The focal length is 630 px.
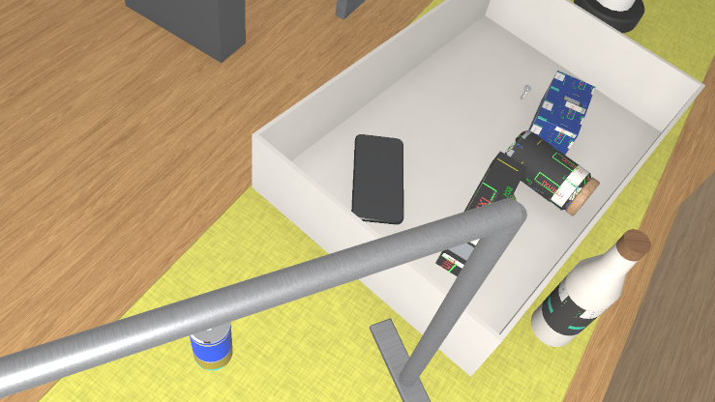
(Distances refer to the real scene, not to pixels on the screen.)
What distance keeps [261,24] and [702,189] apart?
5.260ft

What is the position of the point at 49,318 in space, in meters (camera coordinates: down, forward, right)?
(0.298, 1.601, -0.780)

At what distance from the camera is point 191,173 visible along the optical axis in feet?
6.246

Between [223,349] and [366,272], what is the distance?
103 mm

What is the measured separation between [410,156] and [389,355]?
33.0cm

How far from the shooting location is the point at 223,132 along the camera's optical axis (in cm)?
200.7

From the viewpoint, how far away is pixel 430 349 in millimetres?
658

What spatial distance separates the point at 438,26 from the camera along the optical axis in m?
1.052

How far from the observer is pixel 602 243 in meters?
0.938

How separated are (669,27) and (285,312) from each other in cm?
98.9

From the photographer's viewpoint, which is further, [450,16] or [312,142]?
[450,16]

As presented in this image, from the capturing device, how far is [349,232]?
0.786 metres

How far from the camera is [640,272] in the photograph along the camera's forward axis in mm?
1929

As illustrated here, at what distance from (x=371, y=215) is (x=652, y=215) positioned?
1.511 metres

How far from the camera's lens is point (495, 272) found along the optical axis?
0.880 meters

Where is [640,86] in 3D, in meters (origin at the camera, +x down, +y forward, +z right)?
(-0.196, 1.061, 0.483)

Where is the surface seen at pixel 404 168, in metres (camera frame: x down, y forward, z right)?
(-0.050, 0.962, 0.073)

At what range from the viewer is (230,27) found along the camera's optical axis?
2.098m

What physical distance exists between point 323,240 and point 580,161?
45.9 cm
